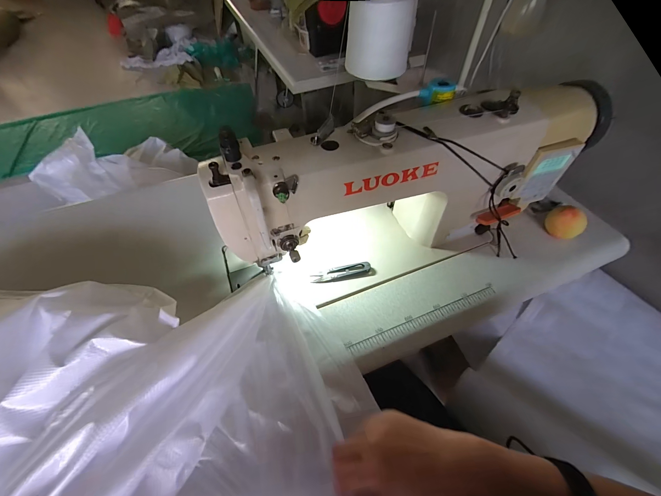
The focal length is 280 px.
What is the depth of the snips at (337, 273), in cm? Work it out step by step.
Endpoints: (310, 280), (371, 267)
Real size ≈ 10.4 cm
Size in pixels = √((371 − 310)² + (280 − 267)²) = 62 px
Distance from the camera = focal length × real size / size in pixels = 280 × 10.4 / 62 = 47.0 cm
